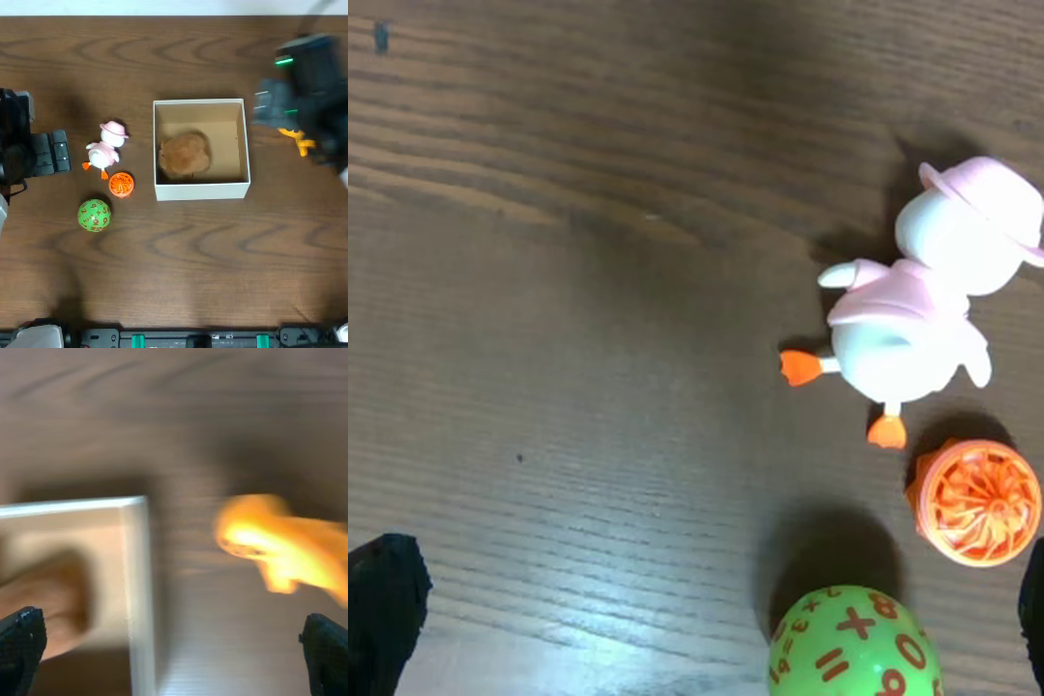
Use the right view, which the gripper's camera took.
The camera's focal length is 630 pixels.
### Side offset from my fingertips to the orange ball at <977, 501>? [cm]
Maybe 10.9 centimetres to the right.

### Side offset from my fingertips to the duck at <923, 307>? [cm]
Maybe 8.0 centimetres to the right.

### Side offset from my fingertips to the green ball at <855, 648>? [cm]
Maybe 5.1 centimetres to the right.

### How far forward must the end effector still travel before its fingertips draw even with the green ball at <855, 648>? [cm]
Roughly 7.9 centimetres.

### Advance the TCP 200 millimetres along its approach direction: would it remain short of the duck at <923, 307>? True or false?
False.

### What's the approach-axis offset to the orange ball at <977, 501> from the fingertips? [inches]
The orange ball at <977, 501>: 5.2 inches.

